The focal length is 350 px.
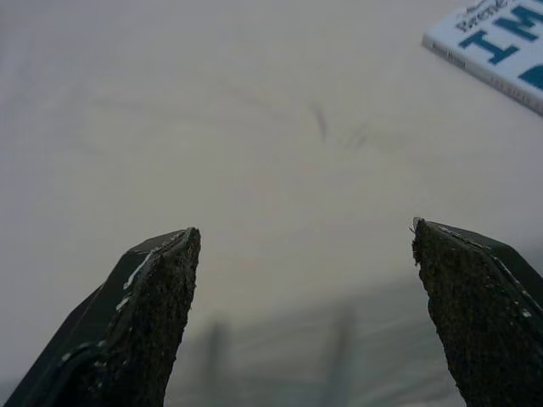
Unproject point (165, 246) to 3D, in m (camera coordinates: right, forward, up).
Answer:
(-0.026, 0.083, -0.010)

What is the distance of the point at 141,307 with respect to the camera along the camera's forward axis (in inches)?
2.62

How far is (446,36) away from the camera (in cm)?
27.7

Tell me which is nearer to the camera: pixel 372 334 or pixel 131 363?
pixel 131 363

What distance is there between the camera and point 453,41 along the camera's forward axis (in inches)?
10.72

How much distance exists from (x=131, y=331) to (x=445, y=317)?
7.3 centimetres

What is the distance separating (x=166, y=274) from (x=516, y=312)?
0.232ft

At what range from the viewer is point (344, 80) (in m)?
0.271

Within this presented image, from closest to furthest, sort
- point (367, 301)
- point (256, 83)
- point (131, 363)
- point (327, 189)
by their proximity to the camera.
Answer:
point (131, 363), point (367, 301), point (327, 189), point (256, 83)

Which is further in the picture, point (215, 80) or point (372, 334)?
point (215, 80)

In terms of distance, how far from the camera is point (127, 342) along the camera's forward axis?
6.1 centimetres

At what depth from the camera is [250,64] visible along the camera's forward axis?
12.27 inches

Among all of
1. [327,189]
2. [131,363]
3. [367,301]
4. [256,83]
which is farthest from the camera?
[256,83]

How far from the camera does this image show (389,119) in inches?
9.42

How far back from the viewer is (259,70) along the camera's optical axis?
302mm

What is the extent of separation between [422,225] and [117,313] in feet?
0.268

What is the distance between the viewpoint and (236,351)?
18.6 cm

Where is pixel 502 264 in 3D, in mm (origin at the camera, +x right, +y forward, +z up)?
(45, 68, -12)

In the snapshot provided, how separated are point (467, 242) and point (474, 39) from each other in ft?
0.852

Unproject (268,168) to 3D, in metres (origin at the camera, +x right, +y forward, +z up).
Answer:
(-0.004, 0.234, 0.024)

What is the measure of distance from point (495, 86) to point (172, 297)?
0.868 ft

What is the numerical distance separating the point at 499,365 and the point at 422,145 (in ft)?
0.591

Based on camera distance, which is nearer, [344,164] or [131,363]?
[131,363]
